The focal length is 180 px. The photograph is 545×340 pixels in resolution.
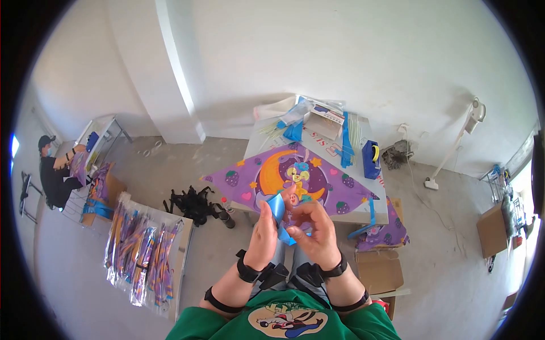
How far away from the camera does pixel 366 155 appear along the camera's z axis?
2.807 ft

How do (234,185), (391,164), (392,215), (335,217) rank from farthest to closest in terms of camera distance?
(391,164) → (392,215) → (234,185) → (335,217)

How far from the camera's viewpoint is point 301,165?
87.9 cm

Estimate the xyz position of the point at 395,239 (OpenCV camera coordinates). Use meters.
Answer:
(0.811, 0.453, 0.945)

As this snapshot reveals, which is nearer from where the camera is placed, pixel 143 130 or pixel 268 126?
pixel 268 126

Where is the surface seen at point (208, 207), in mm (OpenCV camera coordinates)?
(-499, 240, 1164)

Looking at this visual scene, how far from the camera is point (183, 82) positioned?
3.200ft

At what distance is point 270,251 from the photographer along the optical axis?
27.1 centimetres

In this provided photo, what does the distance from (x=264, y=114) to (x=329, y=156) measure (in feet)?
1.58

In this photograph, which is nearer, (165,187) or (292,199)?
(292,199)

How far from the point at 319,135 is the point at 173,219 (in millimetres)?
1100

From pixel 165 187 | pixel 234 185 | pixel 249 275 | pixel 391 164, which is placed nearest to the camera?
pixel 249 275

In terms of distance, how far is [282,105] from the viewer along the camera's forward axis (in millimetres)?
1051

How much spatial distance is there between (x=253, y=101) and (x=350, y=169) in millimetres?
831

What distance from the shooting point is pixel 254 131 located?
98.1 centimetres

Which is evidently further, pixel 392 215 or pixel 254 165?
pixel 392 215

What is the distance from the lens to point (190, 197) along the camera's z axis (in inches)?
46.90

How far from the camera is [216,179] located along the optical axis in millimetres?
843

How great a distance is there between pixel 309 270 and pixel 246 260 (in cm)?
12.7

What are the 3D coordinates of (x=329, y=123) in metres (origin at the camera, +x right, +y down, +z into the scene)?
(0.324, -0.325, 1.044)

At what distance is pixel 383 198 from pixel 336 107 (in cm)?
67.3

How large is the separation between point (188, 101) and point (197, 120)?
0.659 feet

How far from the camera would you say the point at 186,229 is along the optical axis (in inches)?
39.68
